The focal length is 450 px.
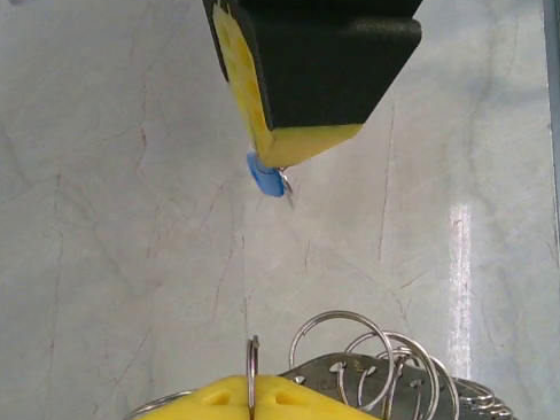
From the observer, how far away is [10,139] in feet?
0.859

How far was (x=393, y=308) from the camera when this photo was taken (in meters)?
0.231

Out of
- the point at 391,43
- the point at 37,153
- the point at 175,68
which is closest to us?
the point at 391,43

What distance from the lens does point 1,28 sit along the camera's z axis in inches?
11.57

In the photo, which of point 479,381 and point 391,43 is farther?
point 479,381

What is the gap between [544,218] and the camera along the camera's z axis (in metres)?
0.252

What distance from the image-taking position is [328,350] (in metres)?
0.222

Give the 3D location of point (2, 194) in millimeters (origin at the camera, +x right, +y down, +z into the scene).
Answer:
(-159, -9, 248)

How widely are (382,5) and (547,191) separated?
0.176 meters

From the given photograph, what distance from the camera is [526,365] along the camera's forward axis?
222 mm

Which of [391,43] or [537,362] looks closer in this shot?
[391,43]

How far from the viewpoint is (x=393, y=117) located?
274 mm

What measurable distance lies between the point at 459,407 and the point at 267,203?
0.454ft

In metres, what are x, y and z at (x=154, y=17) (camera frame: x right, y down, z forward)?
(-0.084, -0.128, 0.299)

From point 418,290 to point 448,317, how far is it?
0.063 feet

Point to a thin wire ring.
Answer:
[253, 357]

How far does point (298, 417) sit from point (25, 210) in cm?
22.9

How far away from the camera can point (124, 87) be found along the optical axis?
10.93 inches
